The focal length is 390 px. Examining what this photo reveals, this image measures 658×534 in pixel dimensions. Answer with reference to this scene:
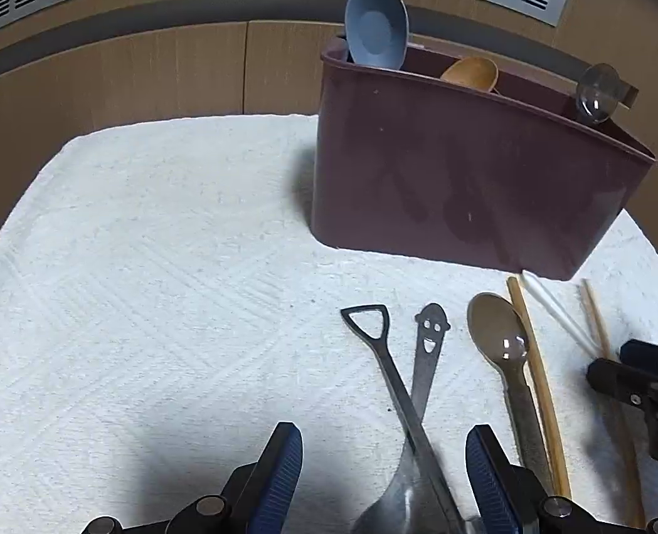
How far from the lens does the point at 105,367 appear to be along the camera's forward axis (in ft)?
0.487

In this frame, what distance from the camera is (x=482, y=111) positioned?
15.1 centimetres

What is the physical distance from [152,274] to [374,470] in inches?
5.74

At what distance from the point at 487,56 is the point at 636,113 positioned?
0.225 m

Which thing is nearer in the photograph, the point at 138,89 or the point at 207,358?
the point at 207,358

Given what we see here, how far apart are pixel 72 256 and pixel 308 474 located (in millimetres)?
182

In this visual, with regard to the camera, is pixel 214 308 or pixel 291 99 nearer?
pixel 214 308

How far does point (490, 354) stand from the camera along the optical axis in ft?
0.559

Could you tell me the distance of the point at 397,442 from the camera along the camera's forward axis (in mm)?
138

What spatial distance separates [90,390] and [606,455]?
0.242 m

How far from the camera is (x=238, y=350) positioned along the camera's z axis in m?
0.163

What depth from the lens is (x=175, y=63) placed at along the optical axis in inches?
11.99

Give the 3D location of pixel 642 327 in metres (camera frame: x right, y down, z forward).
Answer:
(0.211, 0.033, 0.196)

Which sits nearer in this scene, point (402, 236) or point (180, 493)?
point (180, 493)

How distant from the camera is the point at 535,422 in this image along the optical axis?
0.144 m

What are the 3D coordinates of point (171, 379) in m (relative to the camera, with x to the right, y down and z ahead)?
(-0.068, 0.045, 0.149)

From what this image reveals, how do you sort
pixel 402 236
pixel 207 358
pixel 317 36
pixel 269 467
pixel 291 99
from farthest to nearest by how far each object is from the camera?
1. pixel 291 99
2. pixel 317 36
3. pixel 402 236
4. pixel 207 358
5. pixel 269 467

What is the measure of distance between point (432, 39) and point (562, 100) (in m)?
0.161

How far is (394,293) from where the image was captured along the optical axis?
195mm

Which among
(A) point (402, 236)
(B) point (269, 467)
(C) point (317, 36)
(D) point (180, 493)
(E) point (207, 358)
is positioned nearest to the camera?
(B) point (269, 467)

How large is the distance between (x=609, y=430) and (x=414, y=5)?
0.357m

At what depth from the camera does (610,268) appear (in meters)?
0.237

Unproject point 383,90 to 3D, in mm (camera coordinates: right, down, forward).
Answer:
(20, -75, 150)
